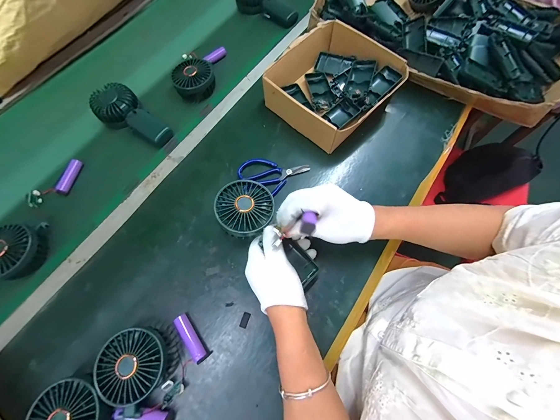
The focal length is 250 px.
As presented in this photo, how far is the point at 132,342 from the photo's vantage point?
33.0 centimetres

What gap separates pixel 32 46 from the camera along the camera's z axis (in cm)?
54.3

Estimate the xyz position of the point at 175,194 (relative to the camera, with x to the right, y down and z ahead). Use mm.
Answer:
(-186, -28, 436)

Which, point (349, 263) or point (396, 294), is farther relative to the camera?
point (396, 294)

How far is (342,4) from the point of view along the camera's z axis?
54.0 cm

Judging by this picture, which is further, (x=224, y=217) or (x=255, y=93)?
(x=255, y=93)

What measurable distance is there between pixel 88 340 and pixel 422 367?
440mm

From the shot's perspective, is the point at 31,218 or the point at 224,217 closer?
the point at 224,217

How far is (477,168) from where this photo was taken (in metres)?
0.683

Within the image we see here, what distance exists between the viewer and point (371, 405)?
0.848 ft

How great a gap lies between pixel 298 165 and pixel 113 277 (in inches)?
14.20

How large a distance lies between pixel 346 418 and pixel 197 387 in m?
0.204

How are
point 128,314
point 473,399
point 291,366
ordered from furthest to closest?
point 128,314, point 291,366, point 473,399

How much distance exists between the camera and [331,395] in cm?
30.3

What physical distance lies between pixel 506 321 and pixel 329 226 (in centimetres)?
18.3

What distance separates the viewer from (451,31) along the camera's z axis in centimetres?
51.0

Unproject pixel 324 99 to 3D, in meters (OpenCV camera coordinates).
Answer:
(0.090, -0.223, 0.494)

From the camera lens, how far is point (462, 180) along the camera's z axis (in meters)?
0.683

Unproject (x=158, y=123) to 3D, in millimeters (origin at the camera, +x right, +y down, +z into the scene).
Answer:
(-246, -175, 498)

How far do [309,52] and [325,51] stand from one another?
2.02 inches

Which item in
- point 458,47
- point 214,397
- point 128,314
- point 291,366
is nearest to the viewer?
point 291,366

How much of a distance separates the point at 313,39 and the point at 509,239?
0.469 metres

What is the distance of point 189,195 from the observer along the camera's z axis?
0.438m
